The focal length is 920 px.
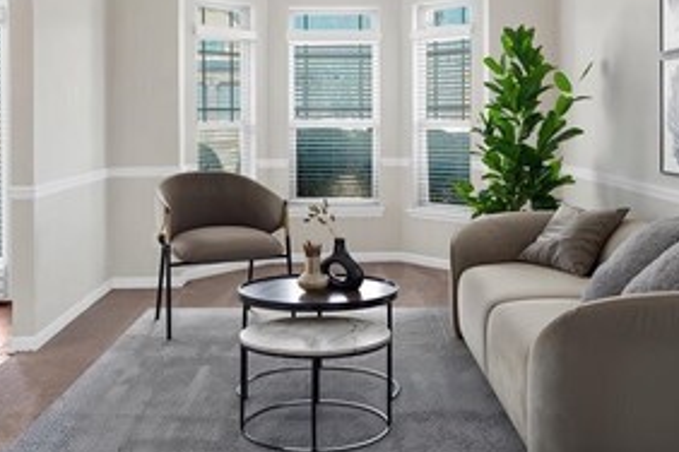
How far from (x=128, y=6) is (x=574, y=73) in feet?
10.5

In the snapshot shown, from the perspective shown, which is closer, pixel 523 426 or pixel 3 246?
pixel 523 426

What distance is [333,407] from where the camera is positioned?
13.5 feet

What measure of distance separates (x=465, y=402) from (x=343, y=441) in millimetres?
694

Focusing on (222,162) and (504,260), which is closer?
(504,260)

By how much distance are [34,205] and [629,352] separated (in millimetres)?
3493

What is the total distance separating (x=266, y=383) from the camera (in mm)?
4441

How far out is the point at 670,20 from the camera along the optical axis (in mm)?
4515

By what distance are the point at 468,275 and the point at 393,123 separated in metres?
3.51

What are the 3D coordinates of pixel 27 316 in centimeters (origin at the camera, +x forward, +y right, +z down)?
(520, -172, 49)

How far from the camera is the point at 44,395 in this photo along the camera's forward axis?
172 inches

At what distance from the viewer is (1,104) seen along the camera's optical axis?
6.24 meters

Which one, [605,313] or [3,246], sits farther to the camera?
[3,246]

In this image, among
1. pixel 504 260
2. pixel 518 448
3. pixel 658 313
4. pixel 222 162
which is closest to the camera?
pixel 658 313

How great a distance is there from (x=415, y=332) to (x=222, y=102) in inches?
121

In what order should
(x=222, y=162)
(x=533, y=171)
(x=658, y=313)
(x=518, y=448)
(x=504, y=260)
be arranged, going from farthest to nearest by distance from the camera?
(x=222, y=162) → (x=533, y=171) → (x=504, y=260) → (x=518, y=448) → (x=658, y=313)

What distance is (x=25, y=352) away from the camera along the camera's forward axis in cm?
517

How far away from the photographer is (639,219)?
16.0ft

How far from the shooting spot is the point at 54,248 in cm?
554

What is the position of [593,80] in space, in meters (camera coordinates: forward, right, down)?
(5.86, 1.63, -0.94)

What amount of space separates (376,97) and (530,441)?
5221 mm

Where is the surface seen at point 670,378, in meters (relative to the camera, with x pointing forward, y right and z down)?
(2.89, 1.02, 0.47)

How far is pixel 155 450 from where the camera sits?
359cm
